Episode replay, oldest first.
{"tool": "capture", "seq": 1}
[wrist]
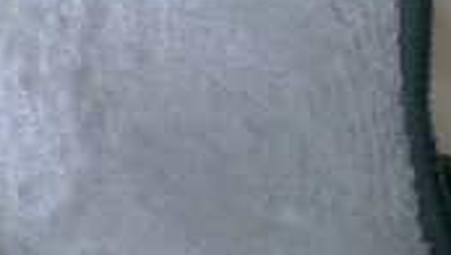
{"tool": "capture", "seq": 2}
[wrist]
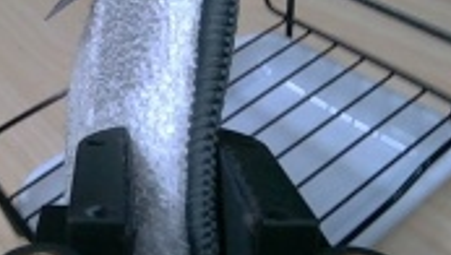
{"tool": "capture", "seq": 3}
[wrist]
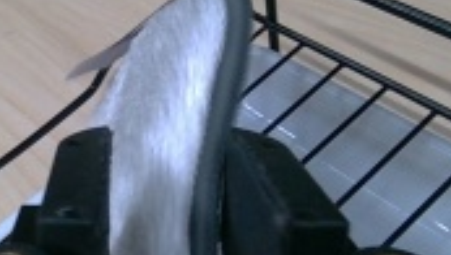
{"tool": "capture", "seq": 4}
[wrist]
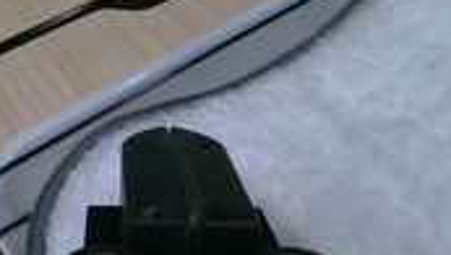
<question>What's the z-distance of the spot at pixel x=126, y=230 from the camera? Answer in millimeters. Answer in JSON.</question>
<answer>{"value_mm": 76}</answer>
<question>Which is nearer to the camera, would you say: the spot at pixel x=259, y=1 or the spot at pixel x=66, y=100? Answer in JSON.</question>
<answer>{"value": "spot at pixel x=66, y=100"}</answer>
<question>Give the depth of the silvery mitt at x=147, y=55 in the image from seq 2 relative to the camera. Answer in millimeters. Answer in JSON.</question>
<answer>{"value_mm": 104}</answer>
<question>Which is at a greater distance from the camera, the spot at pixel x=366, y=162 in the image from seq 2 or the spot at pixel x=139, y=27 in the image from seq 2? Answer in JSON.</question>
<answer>{"value": "spot at pixel x=366, y=162 in the image from seq 2"}</answer>
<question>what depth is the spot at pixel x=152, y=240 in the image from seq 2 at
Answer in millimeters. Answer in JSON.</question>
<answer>{"value_mm": 87}</answer>
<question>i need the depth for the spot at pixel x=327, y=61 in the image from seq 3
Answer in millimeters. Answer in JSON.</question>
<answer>{"value_mm": 251}</answer>
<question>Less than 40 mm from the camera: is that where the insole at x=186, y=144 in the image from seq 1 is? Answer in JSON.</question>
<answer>{"value": false}</answer>
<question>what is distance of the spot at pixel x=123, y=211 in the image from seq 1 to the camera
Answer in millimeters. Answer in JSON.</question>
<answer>{"value_mm": 85}</answer>
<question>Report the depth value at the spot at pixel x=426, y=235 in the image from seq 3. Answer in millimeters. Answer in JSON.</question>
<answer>{"value_mm": 197}</answer>
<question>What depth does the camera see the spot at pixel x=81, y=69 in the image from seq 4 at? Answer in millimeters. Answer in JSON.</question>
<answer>{"value_mm": 215}</answer>
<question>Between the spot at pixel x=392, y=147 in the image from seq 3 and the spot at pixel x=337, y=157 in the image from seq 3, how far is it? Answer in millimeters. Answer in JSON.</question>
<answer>{"value_mm": 19}</answer>
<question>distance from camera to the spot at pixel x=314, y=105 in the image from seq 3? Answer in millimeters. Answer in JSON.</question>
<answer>{"value_mm": 223}</answer>
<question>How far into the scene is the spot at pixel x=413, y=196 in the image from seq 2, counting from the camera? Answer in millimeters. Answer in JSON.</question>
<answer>{"value_mm": 275}</answer>
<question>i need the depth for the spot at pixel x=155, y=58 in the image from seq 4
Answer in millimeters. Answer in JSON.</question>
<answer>{"value_mm": 217}</answer>
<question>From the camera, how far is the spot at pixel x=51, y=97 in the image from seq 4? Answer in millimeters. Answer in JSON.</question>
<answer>{"value_mm": 207}</answer>
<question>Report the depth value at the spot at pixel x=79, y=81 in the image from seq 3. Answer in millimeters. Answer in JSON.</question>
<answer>{"value_mm": 276}</answer>
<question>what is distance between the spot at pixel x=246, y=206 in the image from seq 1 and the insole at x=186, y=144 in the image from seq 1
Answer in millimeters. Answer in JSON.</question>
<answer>{"value_mm": 13}</answer>
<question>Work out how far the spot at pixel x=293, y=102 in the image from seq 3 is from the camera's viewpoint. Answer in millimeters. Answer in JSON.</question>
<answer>{"value_mm": 225}</answer>
